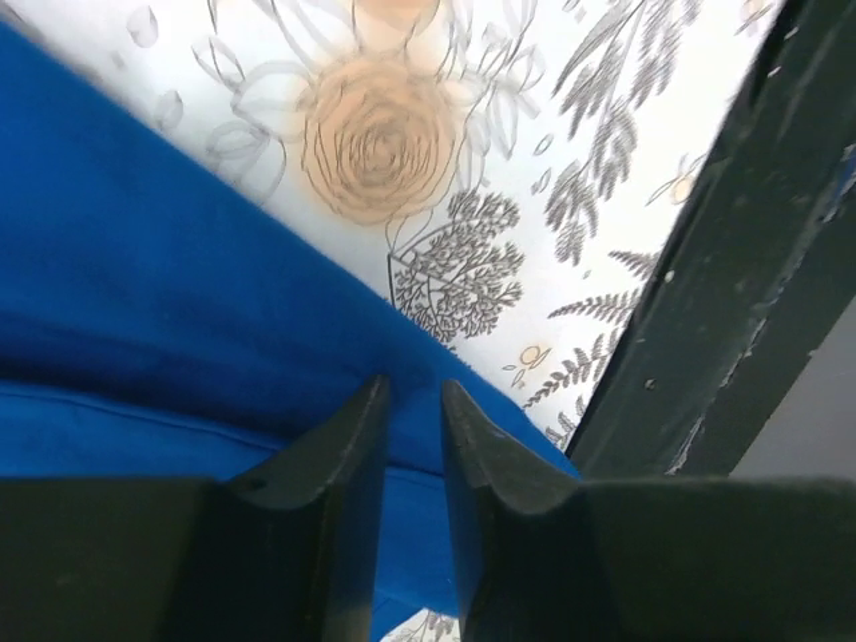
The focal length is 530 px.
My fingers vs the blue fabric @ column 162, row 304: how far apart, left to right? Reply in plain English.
About 58 mm to the left.
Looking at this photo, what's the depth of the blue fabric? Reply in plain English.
Its depth is about 121 mm.
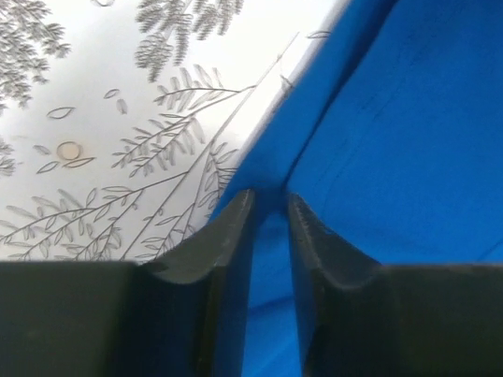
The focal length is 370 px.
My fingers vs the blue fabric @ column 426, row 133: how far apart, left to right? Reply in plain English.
About 69 mm to the right.
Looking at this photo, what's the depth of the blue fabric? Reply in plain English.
Its depth is about 162 mm.
